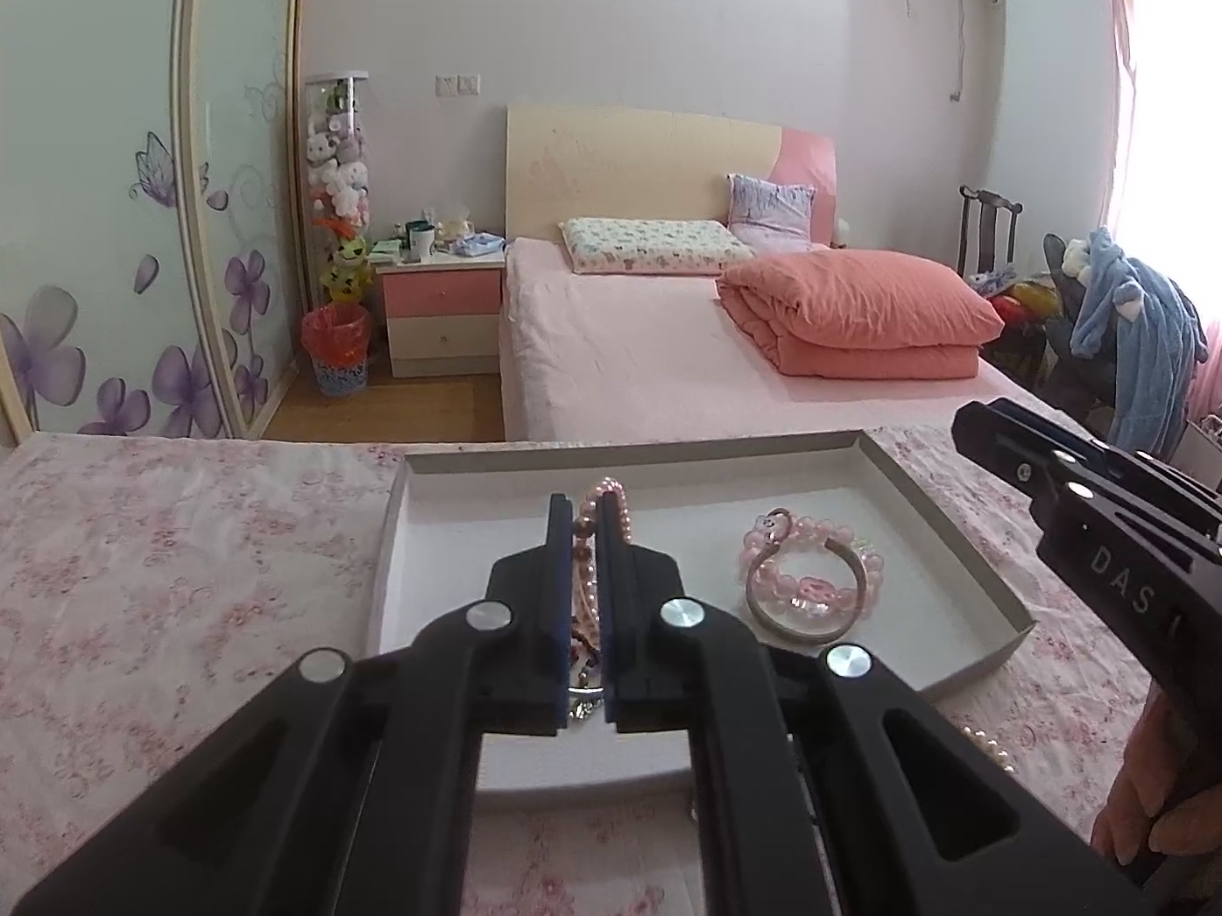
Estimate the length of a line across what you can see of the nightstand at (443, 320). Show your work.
Actual size ≈ 46.2 cm
Edges: (440, 252), (446, 374)
Apparent size = √((446 − 440)² + (374 − 252)²) = 122 px
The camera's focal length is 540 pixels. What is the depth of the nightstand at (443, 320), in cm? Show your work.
Depth = focal length × actual size / apparent size = 540 × 46.2 / 122 = 204.5 cm
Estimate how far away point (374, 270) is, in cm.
186.0
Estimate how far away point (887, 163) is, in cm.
229.3
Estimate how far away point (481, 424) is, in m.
1.759
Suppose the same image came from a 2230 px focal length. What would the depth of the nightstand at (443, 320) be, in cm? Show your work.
Depth = focal length × actual size / apparent size = 2230 × 46.2 / 122 = 844.5 cm
